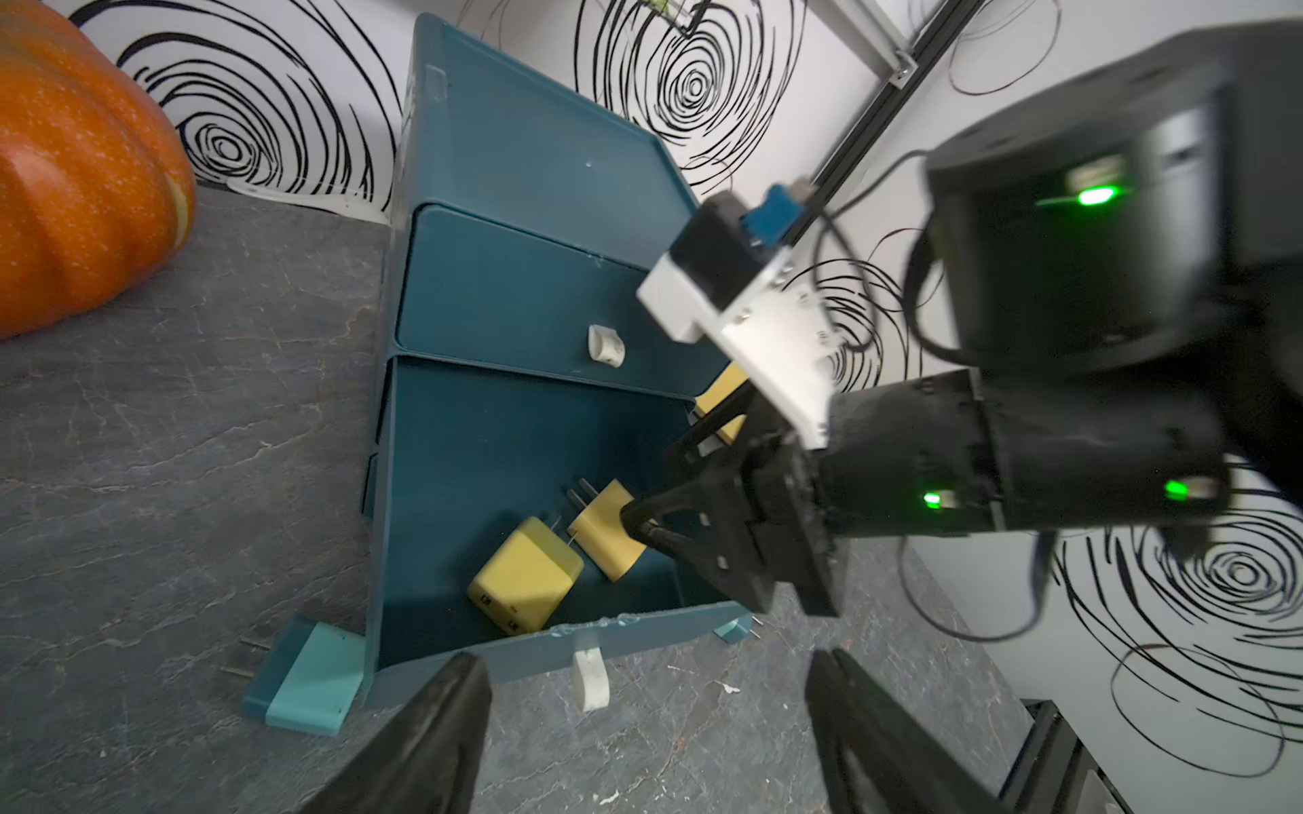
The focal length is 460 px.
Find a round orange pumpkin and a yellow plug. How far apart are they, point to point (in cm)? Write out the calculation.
Round orange pumpkin: pixel (115, 131), depth: about 24.3 cm
Yellow plug: pixel (526, 578), depth: about 23.2 cm
Offset across the image: about 31.3 cm
Depth offset = 24.3 - 23.2 = 1.1 cm
Distance = sqrt(offset across the image^2 + depth offset^2) = sqrt(31.3^2 + 1.1^2) = 31.3 cm
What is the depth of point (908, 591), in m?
0.565
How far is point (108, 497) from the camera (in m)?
0.247
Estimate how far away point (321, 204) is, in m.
0.470
